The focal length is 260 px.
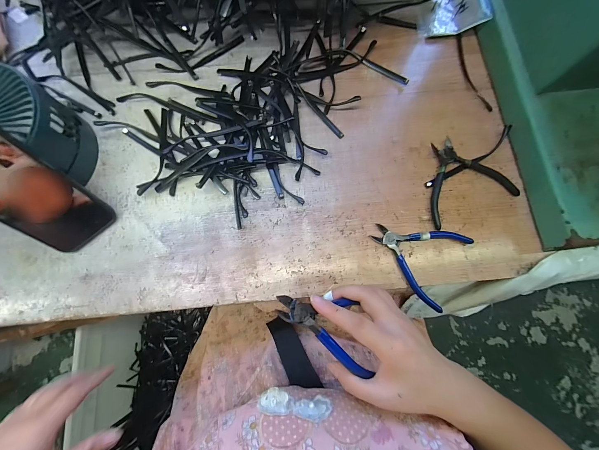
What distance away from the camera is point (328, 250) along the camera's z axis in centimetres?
34.0

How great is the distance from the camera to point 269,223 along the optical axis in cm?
34.8

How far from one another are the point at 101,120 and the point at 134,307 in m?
0.274

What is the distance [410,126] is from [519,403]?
1204 mm

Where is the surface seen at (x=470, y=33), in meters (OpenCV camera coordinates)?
(0.266, -0.299, 0.406)

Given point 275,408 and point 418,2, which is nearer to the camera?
point 275,408

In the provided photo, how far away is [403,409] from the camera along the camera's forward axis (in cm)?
21.4

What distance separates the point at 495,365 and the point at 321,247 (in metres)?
1.097

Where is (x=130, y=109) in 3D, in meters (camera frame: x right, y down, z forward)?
(-0.251, -0.172, 0.386)

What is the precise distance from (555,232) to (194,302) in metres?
0.454

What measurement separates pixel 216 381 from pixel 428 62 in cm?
56.2

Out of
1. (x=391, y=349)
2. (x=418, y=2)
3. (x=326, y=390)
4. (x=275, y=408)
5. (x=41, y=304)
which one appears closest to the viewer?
(x=391, y=349)

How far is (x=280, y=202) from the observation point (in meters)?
0.354

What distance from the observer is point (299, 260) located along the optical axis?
0.338m

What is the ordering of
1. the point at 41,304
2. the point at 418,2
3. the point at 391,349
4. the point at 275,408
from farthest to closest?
the point at 418,2 > the point at 41,304 > the point at 275,408 > the point at 391,349

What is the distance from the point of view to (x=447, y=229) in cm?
34.6

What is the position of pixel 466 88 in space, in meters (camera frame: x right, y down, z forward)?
(0.247, -0.203, 0.386)

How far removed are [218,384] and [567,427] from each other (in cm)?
134.2

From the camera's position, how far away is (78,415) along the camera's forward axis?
2.288 feet

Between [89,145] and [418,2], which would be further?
[418,2]

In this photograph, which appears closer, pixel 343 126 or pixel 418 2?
pixel 343 126

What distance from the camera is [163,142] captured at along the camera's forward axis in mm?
362

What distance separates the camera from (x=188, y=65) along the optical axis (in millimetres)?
392
